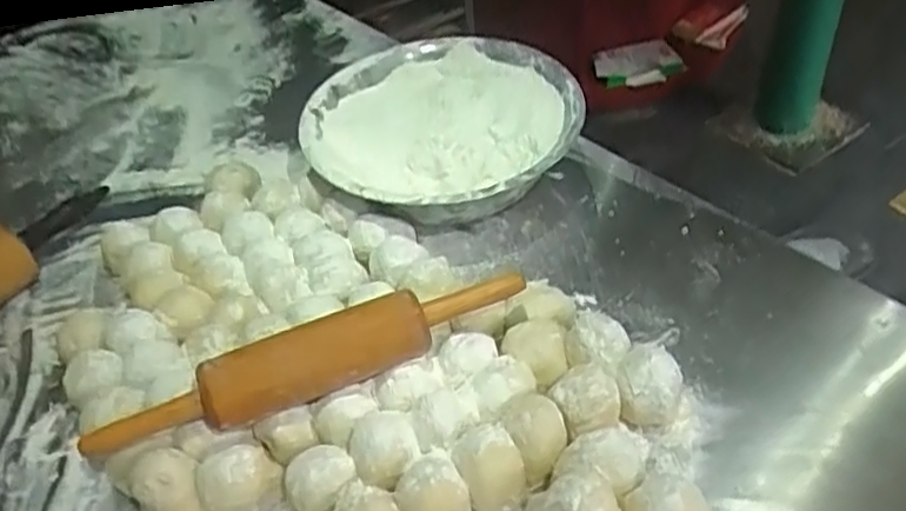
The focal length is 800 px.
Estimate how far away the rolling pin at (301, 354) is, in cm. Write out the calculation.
Edge pixels: (78, 445), (526, 284)
Real span ≈ 35.3 cm
Apparent span = √((526 - 78)² + (445 - 284)²) = 476 px
Distance = focal length × real span / apparent span = 800 × 35.3 / 476 = 59.3 cm
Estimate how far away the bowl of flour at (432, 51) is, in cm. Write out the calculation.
Edge pixels: (298, 124), (583, 124)
Real span ≈ 29.0 cm
Apparent span = 583 - 298 = 285 px
Distance = focal length × real span / apparent span = 800 × 29.0 / 285 = 81.4 cm
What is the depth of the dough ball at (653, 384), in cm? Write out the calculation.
Edge pixels: (649, 343), (649, 426)
Real span ≈ 6.3 cm
Apparent span = 426 - 343 = 83 px
Distance = focal length × real span / apparent span = 800 × 6.3 / 83 = 60.7 cm
